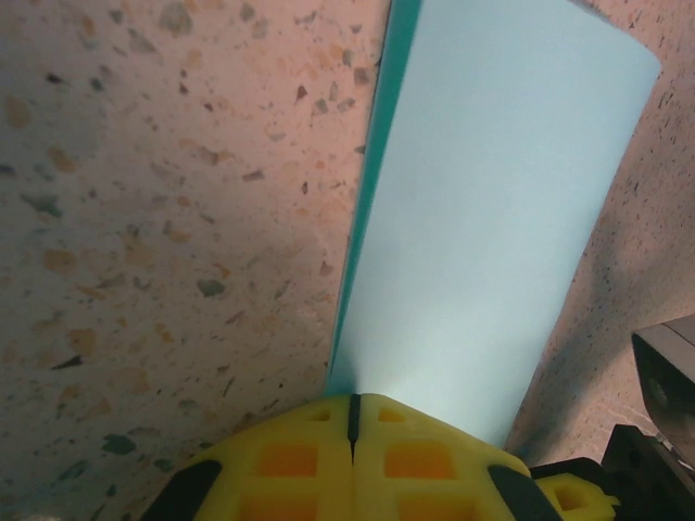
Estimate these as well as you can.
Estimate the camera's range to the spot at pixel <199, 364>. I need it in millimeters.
66 millimeters.
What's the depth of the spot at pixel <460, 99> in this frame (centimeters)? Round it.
8 centimeters.
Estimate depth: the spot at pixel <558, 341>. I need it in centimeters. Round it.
17 centimeters.
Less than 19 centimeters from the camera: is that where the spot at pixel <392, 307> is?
Yes.
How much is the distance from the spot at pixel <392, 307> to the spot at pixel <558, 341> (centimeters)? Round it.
11 centimeters.
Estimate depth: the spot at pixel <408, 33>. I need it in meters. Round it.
0.07 meters.
